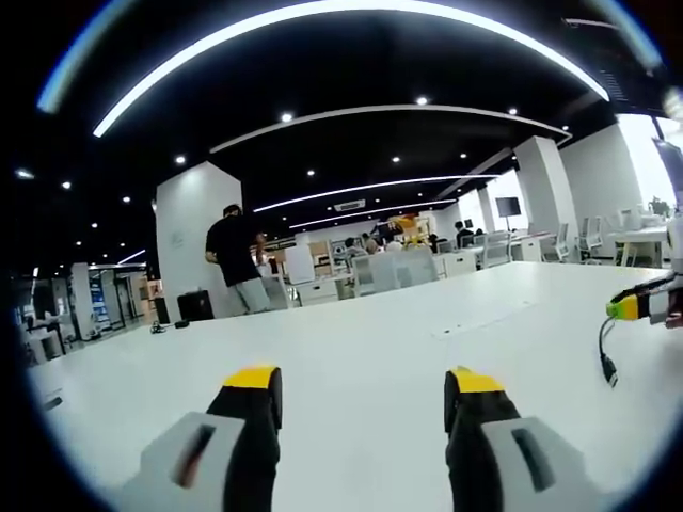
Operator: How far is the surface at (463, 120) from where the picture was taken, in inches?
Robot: It's about 112.0 inches away.
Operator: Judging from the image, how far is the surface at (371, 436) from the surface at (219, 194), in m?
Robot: Around 3.198 metres.
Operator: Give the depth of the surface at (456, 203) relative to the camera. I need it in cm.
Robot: Around 561.2 centimetres.
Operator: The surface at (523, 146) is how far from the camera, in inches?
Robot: The depth is 117.9 inches.
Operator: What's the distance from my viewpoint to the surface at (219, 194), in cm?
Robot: 251.4 centimetres from the camera.
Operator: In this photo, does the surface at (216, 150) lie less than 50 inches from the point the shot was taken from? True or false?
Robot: false
